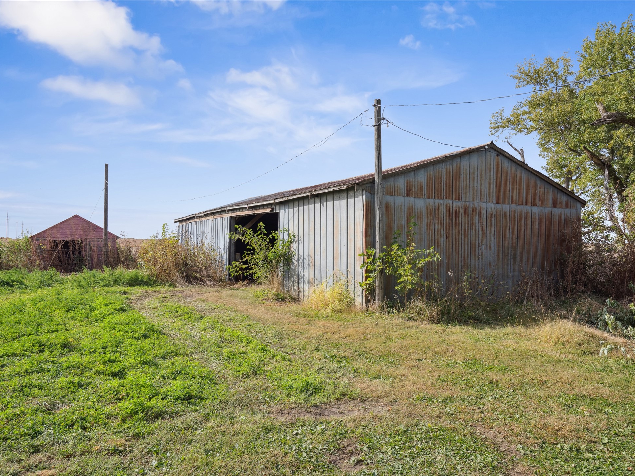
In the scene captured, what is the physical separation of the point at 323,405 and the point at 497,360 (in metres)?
2.86

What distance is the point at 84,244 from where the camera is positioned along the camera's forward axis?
60.6ft

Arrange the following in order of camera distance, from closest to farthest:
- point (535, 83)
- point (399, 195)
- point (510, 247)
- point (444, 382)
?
point (444, 382) → point (399, 195) → point (510, 247) → point (535, 83)

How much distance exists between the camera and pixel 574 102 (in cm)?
2079

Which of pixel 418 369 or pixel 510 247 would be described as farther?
pixel 510 247

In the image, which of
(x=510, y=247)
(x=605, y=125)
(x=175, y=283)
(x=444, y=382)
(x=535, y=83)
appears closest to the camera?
(x=444, y=382)

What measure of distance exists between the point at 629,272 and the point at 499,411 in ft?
27.0

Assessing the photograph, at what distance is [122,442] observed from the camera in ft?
10.8

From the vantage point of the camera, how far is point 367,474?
2.92 m

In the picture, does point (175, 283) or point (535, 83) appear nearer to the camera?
point (175, 283)

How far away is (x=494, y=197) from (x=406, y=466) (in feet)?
30.3

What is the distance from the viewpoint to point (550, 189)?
1193 cm

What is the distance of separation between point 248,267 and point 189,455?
1253cm

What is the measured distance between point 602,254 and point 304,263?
7.49 metres

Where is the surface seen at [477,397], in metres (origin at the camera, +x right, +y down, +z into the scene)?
(1.69, 1.69, 4.40)

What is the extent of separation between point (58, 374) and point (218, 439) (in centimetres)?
257

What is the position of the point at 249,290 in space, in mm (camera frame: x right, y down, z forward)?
(-2003, 1548, 12426)

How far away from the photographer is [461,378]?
16.3 ft

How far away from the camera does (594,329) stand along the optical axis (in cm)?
733

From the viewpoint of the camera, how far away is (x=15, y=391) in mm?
4278

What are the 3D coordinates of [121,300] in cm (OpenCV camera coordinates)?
(-441, 142, 954)

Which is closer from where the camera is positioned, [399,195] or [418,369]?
[418,369]

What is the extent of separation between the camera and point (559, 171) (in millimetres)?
23386
